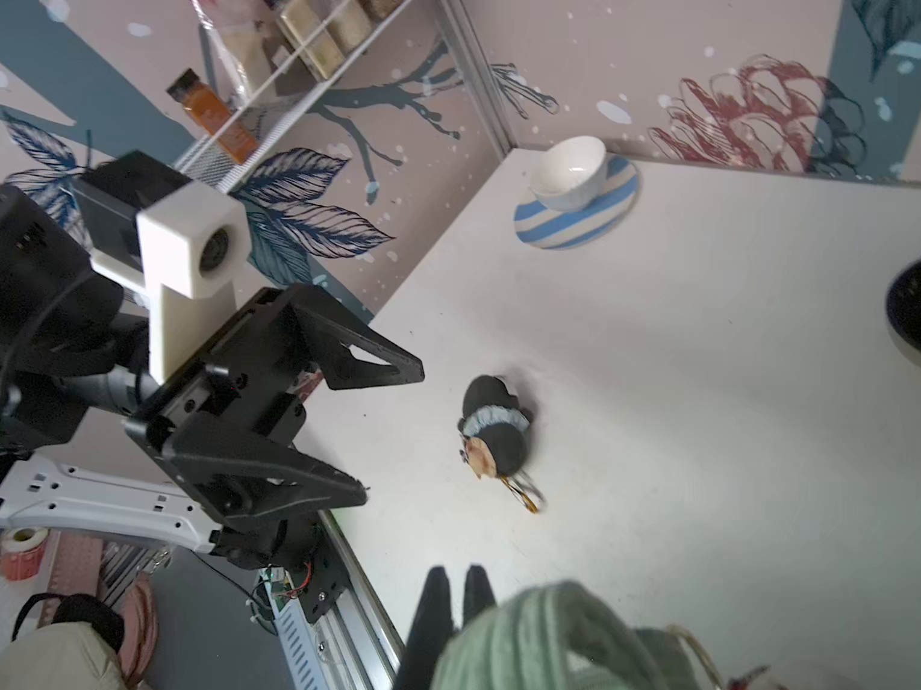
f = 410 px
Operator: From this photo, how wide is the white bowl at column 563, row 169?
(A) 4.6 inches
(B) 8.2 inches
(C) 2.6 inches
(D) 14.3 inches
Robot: (A)
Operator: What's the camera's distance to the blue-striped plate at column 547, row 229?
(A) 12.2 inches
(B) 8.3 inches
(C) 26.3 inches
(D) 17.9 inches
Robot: (C)
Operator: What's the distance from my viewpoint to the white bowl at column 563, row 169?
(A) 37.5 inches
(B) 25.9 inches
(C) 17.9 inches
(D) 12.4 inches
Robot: (B)
